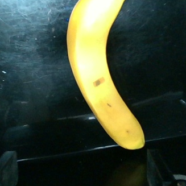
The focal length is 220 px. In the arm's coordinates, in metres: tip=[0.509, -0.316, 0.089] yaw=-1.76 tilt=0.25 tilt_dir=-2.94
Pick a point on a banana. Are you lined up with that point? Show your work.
Banana: at (94, 66)
Where the gripper would land: (79, 99)
Error right in the picture: about 0.015 m
Error up in the picture: about 0.050 m
Picture right, in the arm's axes = (cos(yaw), sin(yaw)) = (cos(-1.76), sin(-1.76)) = (-0.188, -0.982)
Picture up, in the arm's axes = (-sin(yaw), cos(yaw)) = (0.982, -0.188)
Move = error right * picture right + error up * picture up = 0.015 * (-0.188, -0.982) + 0.050 * (0.982, -0.188) = (0.046, -0.024) m
Goal = tip + move = (0.509, -0.316) + (0.046, -0.024) = (0.555, -0.340) m
Distance to move = sqrt(0.046^2 + (-0.024)^2) = 0.052 m
Lined up (within 0.02 m)? 0.052 >= 0.02, so no
